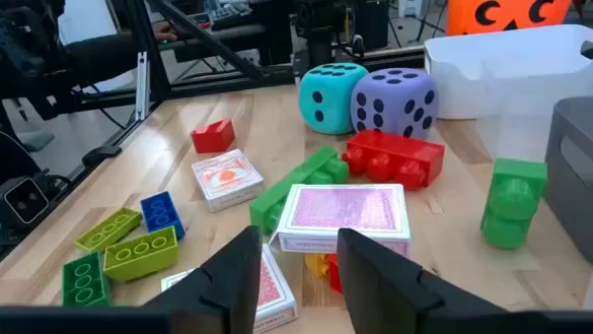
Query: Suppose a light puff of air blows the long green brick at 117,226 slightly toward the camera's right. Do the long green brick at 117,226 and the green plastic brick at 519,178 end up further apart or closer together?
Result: closer together
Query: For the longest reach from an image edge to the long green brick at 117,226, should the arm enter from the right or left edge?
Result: right
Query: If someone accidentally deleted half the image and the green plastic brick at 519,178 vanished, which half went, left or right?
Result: right
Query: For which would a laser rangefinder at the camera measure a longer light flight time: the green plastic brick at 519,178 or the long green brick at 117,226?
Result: the long green brick
